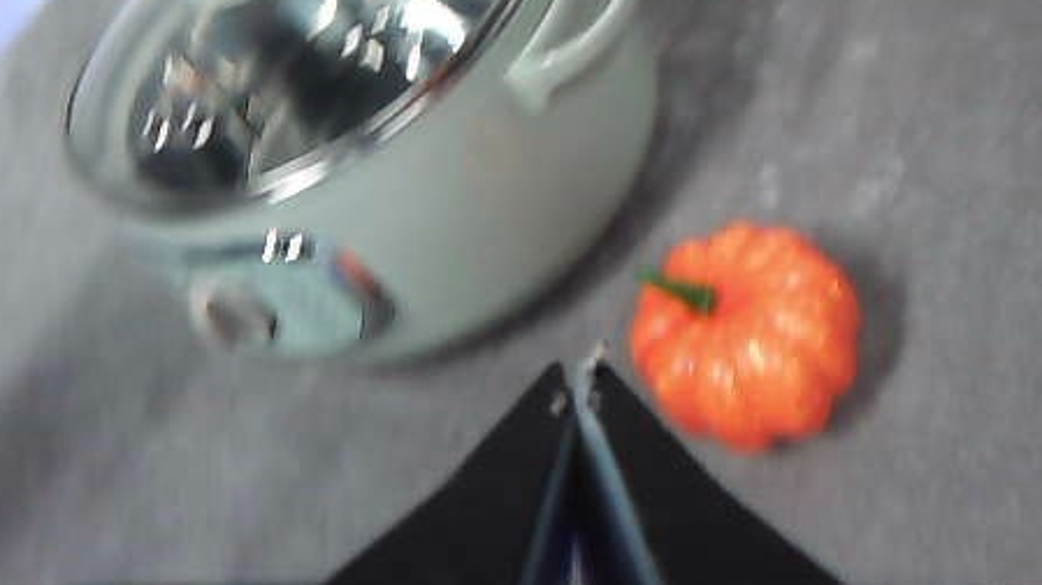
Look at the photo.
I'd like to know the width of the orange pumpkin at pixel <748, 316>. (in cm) 7.9 cm.
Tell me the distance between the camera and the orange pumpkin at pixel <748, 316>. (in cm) 36.1 cm.
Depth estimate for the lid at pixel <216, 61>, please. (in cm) 54.2 cm.
